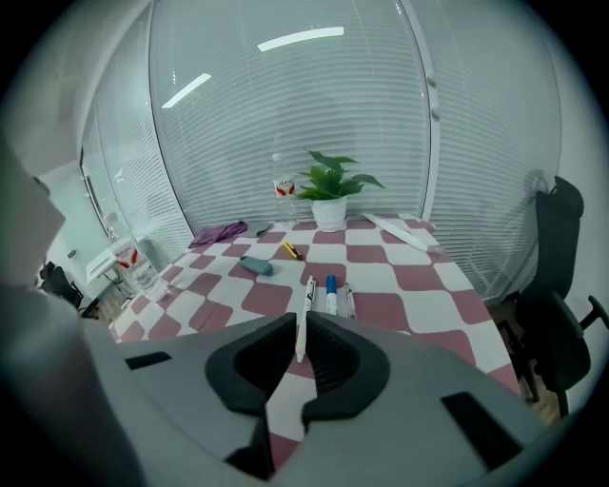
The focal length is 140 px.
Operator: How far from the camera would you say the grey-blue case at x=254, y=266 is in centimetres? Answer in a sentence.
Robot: It's 29.5 centimetres away.
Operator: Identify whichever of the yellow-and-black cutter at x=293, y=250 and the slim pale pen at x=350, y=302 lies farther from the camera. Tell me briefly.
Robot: Probably the yellow-and-black cutter.
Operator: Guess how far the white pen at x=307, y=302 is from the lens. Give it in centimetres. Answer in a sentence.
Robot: The depth is 20.8 centimetres.
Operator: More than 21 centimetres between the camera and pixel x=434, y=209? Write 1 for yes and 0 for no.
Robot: 1
